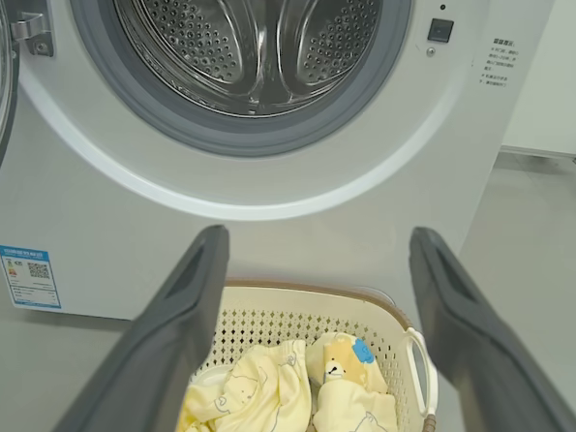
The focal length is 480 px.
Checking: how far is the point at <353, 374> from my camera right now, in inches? About 22.8 inches from the camera.
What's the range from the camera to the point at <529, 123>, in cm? Roughly 120.0 centimeters.
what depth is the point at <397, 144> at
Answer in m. That's 0.521 meters.
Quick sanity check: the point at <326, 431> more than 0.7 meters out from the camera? Nope
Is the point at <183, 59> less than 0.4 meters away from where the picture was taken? Nope
